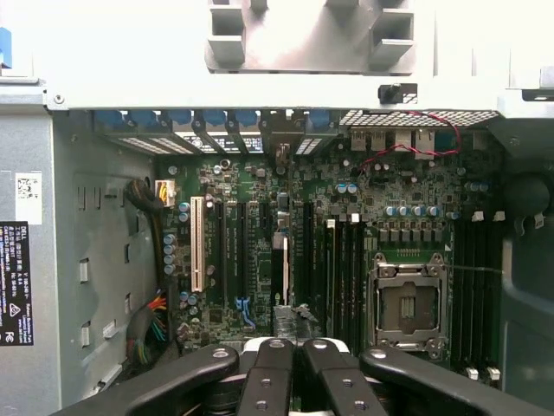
* **the motherboard at x=260, y=209 distance from lens:** 32 centimetres
* **the spot at x=525, y=253 distance from lens:** 30 centimetres
* **the spot at x=411, y=324 distance from lens:** 32 centimetres
* **the spot at x=157, y=341 distance from lens:** 29 centimetres
